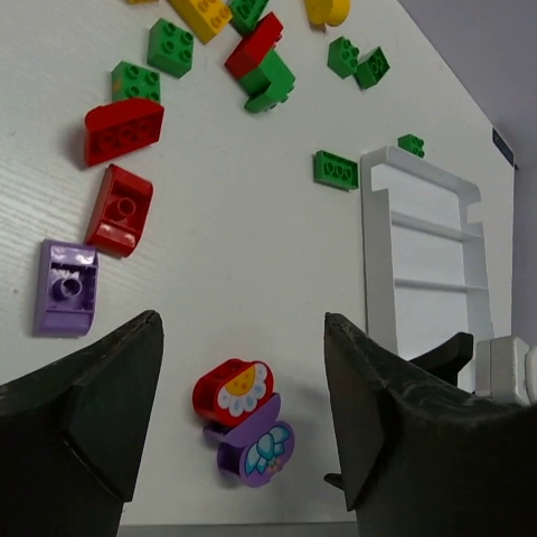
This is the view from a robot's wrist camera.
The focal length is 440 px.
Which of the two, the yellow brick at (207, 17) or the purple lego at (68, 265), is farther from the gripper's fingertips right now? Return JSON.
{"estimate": "yellow brick"}
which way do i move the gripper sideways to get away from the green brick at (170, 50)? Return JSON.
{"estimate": "right"}
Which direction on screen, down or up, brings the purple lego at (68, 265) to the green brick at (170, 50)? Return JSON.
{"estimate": "up"}
